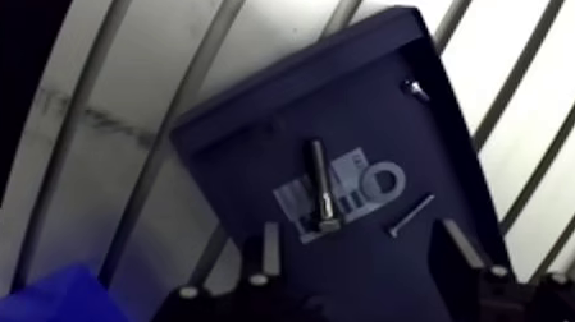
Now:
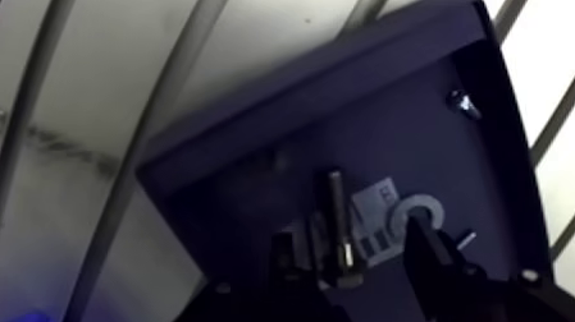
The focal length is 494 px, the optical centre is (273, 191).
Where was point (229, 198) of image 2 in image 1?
[237, 163]
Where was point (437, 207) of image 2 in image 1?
[399, 172]
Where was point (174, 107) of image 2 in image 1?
[197, 94]
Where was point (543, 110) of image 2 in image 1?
[486, 96]
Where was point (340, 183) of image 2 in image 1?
[320, 150]
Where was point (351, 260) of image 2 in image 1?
[331, 212]
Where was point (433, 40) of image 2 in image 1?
[382, 39]
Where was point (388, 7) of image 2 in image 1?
[356, 18]
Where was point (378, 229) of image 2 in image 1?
[353, 190]
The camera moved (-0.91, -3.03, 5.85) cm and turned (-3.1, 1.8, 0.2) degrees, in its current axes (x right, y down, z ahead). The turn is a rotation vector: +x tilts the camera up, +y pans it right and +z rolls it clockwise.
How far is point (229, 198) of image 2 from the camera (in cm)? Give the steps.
In image 1: (237, 163)
Lens distortion: small
With the camera's turn undone = (237, 163) rotated by (3.1, -1.8, -0.2) degrees = (221, 136)
Shift in y = 136 - 198 = -62 px
Pixels from centre = 136 - 191 = -55 px
Depth = (focal length * move down - pixels from centre * move ahead) / shift = (494 * (-3.03) - (-55) * 5.85) / (-62) = (-1496.82 - (-321.75)) / (-62) = -1175.07 / (-62) = 19.0 cm
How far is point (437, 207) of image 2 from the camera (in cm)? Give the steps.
In image 1: (399, 172)
Lens distortion: too large to triangulate
Depth ≈ 19.2 cm
